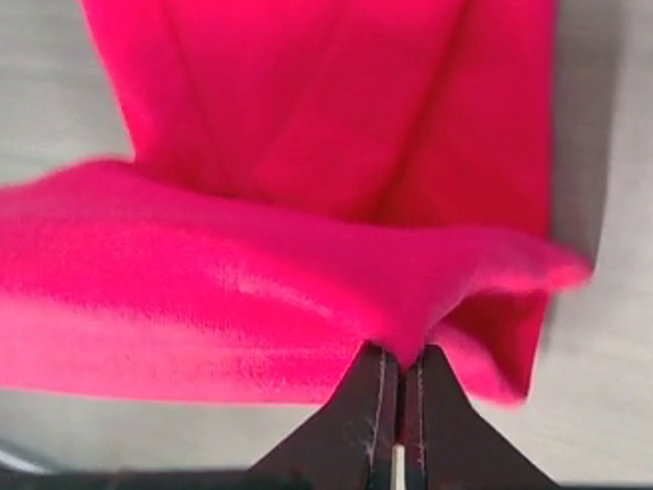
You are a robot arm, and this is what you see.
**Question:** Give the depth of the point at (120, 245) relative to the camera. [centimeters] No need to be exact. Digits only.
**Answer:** 18

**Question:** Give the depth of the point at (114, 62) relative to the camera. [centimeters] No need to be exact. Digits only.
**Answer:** 35

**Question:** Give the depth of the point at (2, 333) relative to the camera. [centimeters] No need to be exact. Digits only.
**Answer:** 20

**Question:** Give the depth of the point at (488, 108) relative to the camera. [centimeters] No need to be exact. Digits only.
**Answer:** 27

